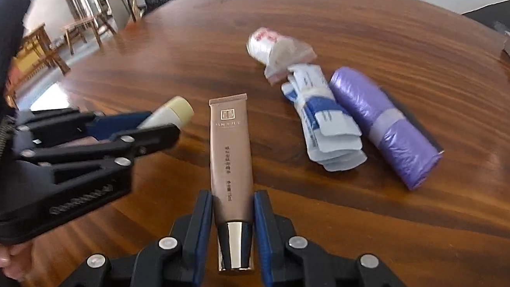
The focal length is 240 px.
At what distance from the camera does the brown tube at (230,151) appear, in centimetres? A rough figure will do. ~13 centimetres
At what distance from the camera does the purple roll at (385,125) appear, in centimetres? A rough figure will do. ~12 centimetres
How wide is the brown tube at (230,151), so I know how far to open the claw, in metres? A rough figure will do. ~0.02 metres
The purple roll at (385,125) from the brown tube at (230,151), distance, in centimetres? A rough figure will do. ~10 centimetres
